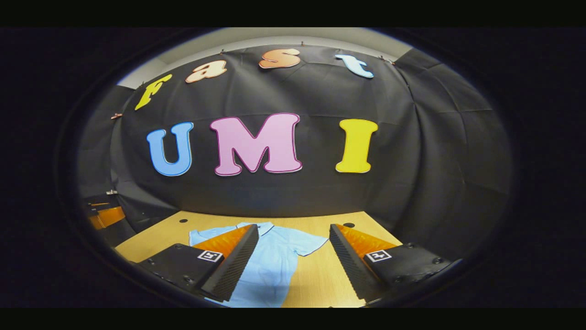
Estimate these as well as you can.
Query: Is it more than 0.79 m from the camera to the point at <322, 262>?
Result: No
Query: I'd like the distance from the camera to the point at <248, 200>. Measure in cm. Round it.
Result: It's 64 cm away.
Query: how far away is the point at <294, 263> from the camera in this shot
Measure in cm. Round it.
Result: The camera is 37 cm from the point at <294, 263>.
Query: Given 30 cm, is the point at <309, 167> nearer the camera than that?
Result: No
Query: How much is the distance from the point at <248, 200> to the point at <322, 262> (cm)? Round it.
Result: That's roughly 46 cm.
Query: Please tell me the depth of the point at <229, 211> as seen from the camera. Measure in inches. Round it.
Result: Approximately 26 in.
